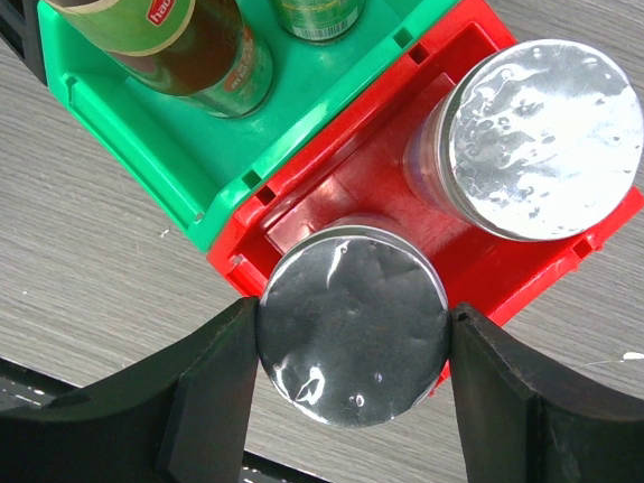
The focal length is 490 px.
Based on this photo, what's the distance between the point at 609,177 and the point at 233,369 (cm)? A rough figure will do.
~11 cm
How far off is the point at 609,177 from whoever took this picture (cm)? A rough figure will do.
~13 cm
I'd like to know which is nearer the camera: the point at 208,149 or the point at 634,193.
The point at 634,193
What's the depth of the point at 283,388 in this frame (cm)? A rough figure will do.
~14 cm
